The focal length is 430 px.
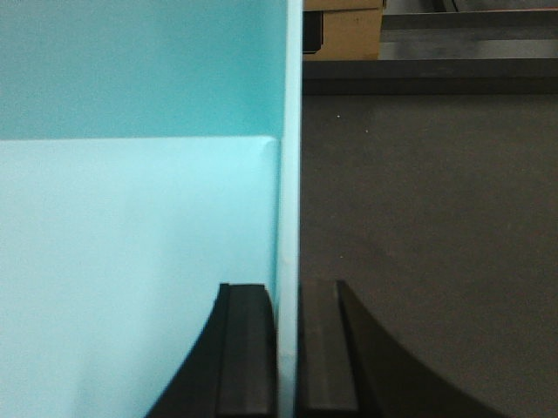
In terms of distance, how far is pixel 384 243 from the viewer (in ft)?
2.013

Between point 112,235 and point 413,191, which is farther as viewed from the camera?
point 413,191

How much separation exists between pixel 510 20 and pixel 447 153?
45.9 cm

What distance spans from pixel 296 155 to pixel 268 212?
0.112 m

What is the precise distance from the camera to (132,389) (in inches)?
7.38

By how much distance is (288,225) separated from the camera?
118 mm

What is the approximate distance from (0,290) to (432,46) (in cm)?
89.9

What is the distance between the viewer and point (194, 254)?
0.729 feet

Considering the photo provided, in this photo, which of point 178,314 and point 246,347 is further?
point 178,314

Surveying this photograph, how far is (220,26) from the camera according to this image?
207mm

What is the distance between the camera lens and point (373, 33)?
2.678ft

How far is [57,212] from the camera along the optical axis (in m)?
0.225

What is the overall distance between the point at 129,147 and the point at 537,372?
483mm

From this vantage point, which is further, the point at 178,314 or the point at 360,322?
the point at 178,314

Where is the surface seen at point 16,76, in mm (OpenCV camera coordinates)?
(-139, -63, 230)

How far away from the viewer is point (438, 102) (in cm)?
84.4

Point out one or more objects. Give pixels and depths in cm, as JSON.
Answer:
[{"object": "dark grey belt", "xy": [419, 218], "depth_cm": 64.3}]

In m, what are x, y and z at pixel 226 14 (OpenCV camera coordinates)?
(-0.025, -0.085, 0.204)
